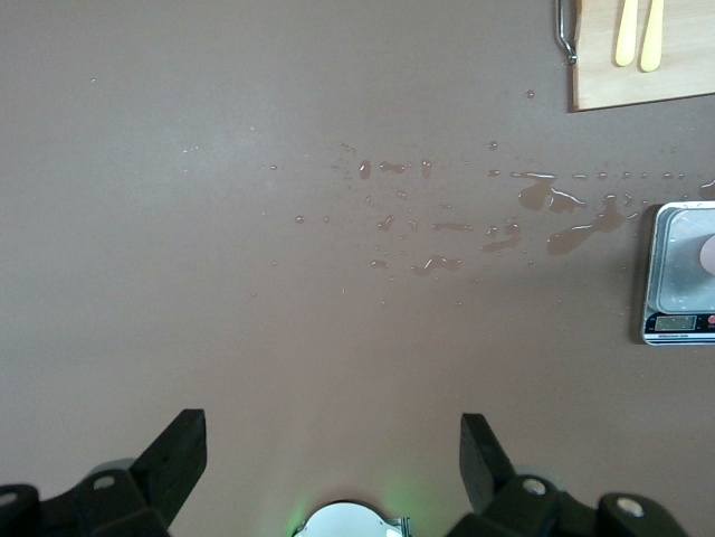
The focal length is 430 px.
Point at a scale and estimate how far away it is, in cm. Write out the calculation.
Location: (671, 280)
Endpoints: (677, 203), (677, 344)
Apparent size = 344 − 203 = 141 px
True size ≈ 20.2 cm
Distance = focal length × true size / apparent size = 430 × 20.2 / 141 = 61.6 cm
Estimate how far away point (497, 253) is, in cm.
61.6
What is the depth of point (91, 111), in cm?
59.1
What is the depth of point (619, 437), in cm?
67.6
